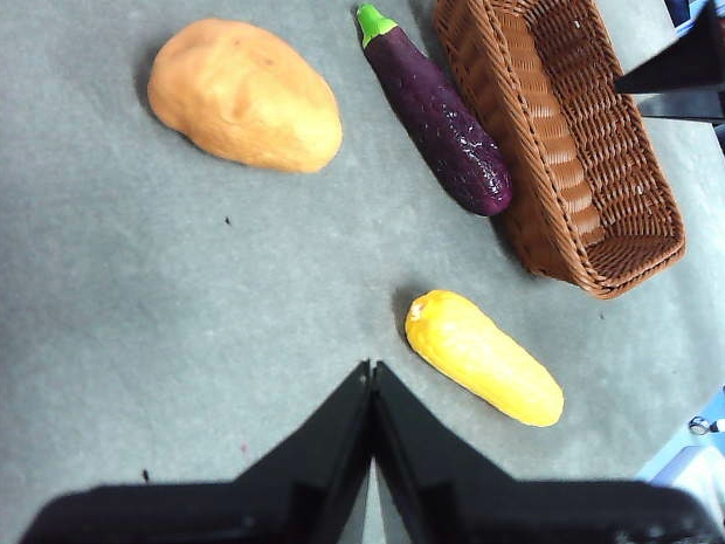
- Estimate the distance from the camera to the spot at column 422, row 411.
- 10.2 cm
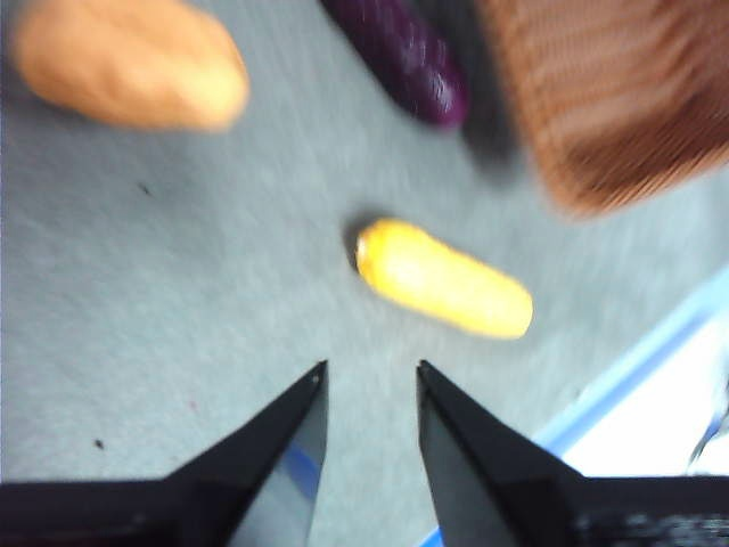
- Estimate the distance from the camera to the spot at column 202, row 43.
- 22.8 cm
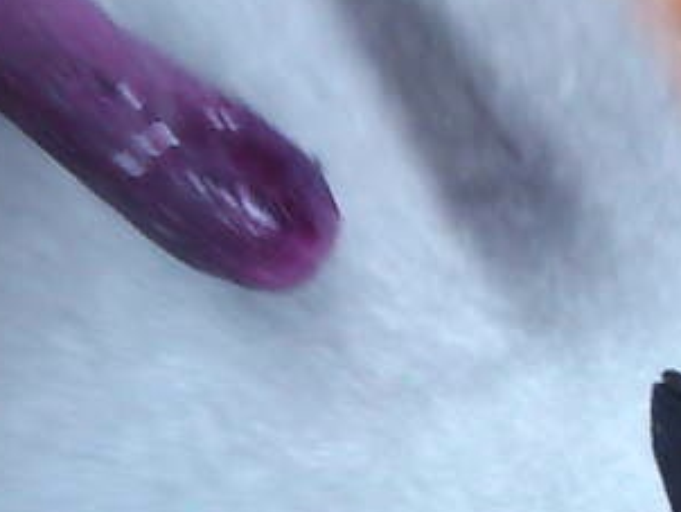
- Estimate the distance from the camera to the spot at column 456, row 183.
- 31.6 cm
